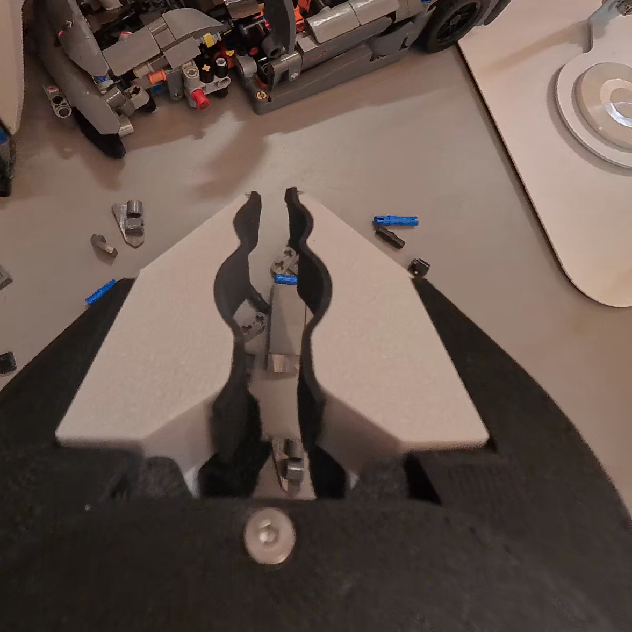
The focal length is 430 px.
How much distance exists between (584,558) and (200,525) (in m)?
0.046

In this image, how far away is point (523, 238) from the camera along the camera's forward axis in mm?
249

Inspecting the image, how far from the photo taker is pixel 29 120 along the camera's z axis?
0.197 metres

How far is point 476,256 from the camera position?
0.792ft

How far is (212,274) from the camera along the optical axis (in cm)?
9.3

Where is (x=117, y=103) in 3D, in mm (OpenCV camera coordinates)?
(-94, -100, 181)

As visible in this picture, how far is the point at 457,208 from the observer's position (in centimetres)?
24.4

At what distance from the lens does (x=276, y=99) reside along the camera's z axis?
217 mm

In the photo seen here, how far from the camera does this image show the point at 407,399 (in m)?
0.075

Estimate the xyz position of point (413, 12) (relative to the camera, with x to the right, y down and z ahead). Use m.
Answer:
(0.052, -0.161, 0.208)

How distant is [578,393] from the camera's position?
241mm

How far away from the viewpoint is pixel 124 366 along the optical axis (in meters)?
0.074

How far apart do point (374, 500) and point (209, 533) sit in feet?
0.070

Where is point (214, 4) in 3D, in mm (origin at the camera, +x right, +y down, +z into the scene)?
(-49, -151, 182)
